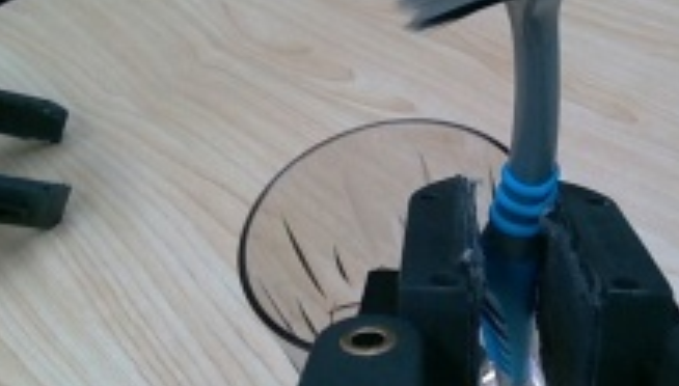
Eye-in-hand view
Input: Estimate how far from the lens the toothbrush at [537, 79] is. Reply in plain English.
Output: That's 83mm.
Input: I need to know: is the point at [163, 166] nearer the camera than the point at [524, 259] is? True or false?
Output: false
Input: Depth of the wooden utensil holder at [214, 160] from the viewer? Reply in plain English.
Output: This image doesn't seem to have a wooden utensil holder in it.
